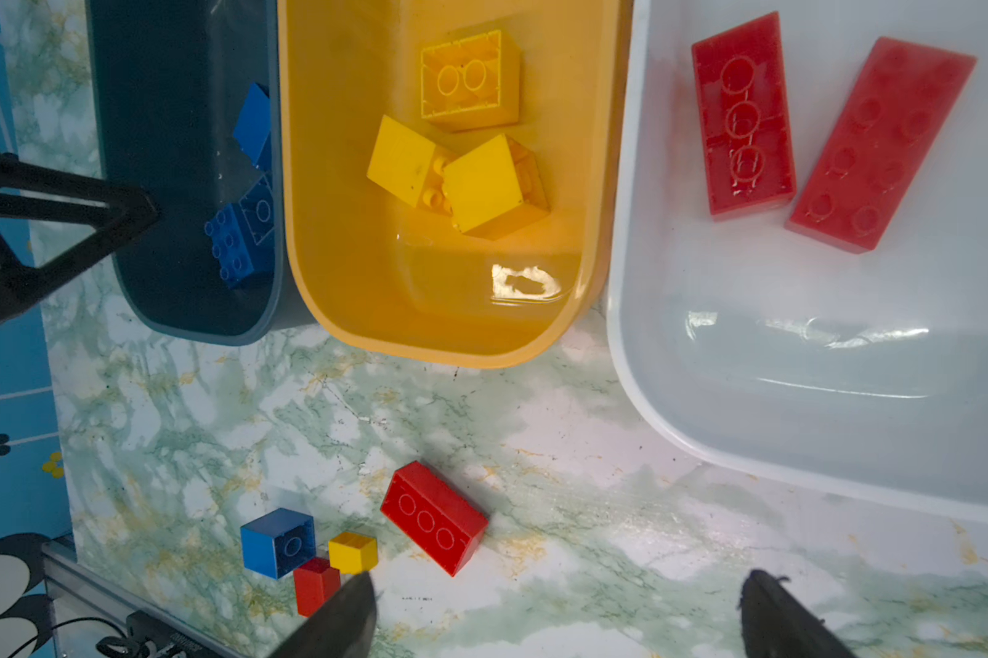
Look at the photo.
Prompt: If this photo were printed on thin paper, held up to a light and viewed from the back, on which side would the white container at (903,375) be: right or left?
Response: Left

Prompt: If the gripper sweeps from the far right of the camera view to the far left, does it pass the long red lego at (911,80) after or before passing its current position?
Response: Before

